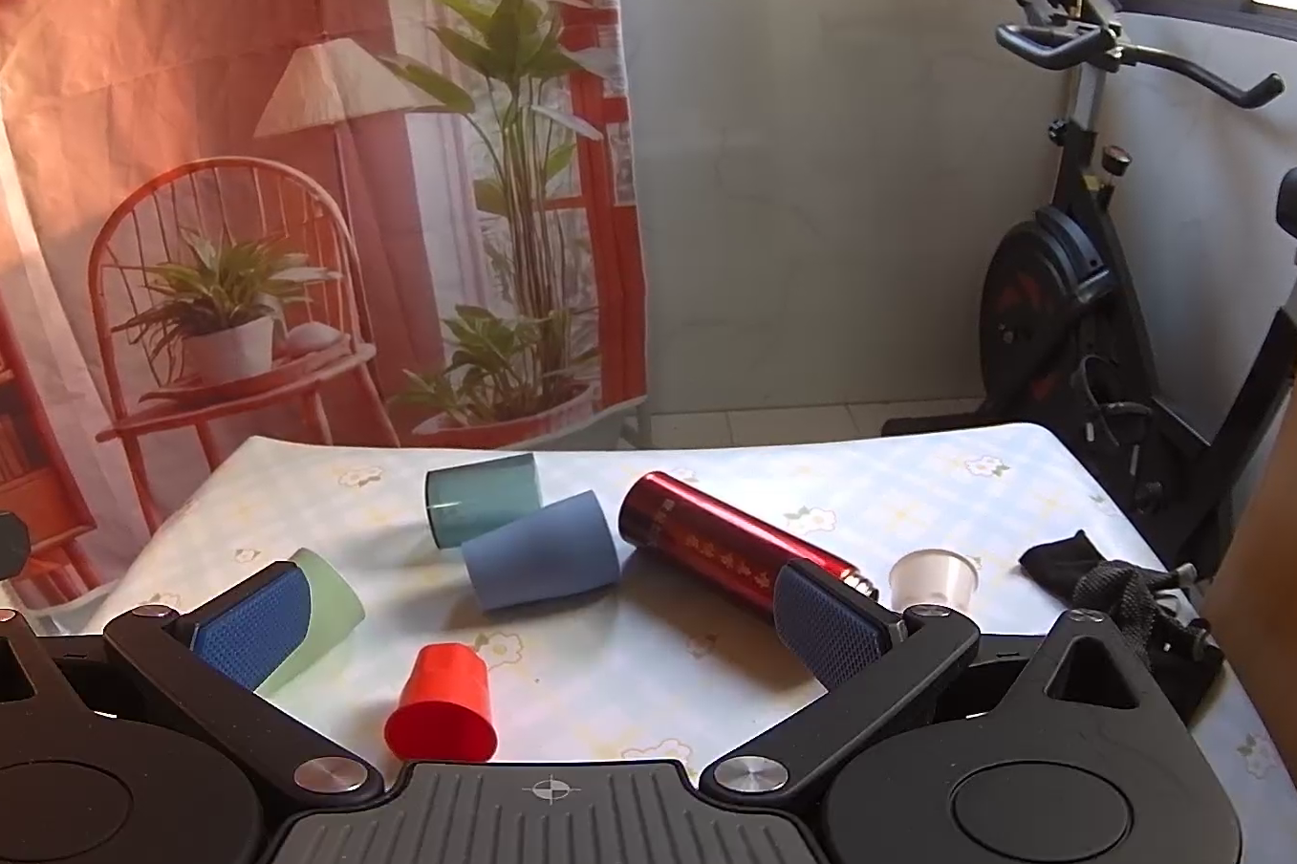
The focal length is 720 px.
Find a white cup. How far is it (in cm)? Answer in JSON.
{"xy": [944, 577], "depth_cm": 40.6}
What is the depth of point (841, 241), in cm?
147.4
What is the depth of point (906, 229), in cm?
143.5
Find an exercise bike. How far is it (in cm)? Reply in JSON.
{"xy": [1066, 323], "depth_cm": 100.0}
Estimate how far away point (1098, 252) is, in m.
0.921
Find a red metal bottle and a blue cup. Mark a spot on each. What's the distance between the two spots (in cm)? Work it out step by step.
Red metal bottle: pixel (668, 517), depth ≈ 51.8 cm
Blue cup: pixel (556, 551), depth ≈ 50.1 cm
Gap across the image ≈ 8.6 cm
Depth gap = 51.8 − 50.1 = 1.7 cm
Distance = √(gap across the image² + depth gap²) = √(8.6² + 1.7²) = 8.8 cm
